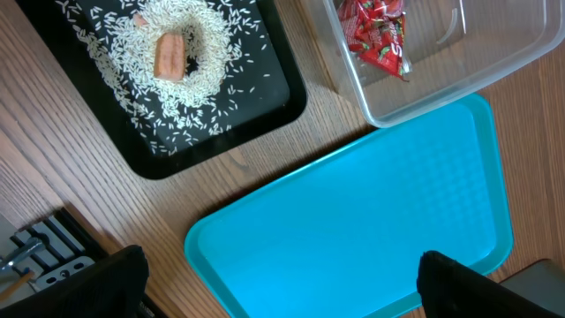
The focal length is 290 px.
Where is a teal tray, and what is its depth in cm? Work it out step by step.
Position in the image: (306, 252)
Endpoints: (221, 302), (500, 169)
Size in pixels = sqrt((500 - 221)**2 + (302 - 169)**2) = 309 px
Physical size ~ 41.3 cm
Distance = focal length * physical size / size in pixels = 290 * 41.3 / 309 = 38.8 cm
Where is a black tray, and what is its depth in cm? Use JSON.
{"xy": [263, 114], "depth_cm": 31.5}
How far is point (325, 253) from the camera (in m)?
0.40
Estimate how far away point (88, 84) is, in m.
0.26
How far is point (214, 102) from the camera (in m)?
0.30
